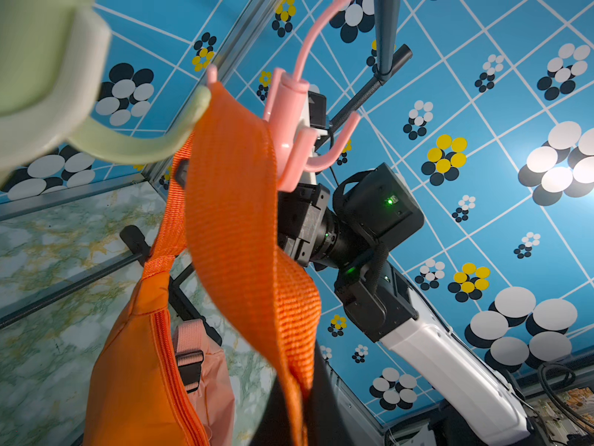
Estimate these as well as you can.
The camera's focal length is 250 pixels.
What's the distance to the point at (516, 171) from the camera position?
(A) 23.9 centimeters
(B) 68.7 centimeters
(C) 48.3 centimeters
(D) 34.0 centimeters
C
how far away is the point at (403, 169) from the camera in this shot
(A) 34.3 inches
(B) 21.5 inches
B
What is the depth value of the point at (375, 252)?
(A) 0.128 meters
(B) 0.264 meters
B
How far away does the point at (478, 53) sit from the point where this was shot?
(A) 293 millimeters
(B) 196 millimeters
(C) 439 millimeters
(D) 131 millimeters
C
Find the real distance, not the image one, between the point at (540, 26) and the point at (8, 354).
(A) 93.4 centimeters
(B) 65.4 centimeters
A
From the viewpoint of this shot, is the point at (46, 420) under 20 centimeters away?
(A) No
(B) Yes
A
